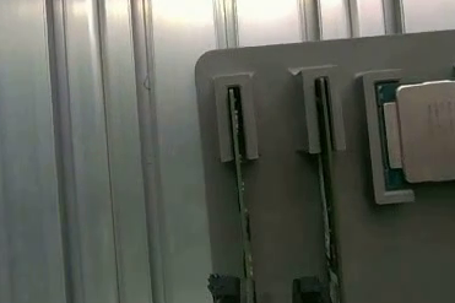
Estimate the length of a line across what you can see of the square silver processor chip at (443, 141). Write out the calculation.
Actual size ≈ 4.3 cm
Endpoints: (438, 81), (447, 181)
Size in pixels = √((447 - 438)² + (181 - 81)²) = 100 px
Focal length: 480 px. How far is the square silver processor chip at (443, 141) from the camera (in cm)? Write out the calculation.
Distance = focal length × actual size / size in pixels = 480 × 4.3 / 100 = 20.6 cm
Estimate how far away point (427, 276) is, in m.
0.22
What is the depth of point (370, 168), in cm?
21.1
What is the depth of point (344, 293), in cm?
20.2
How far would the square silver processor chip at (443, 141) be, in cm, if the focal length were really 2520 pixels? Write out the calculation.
Distance = focal length × actual size / size in pixels = 2520 × 4.3 / 100 = 108.4 cm
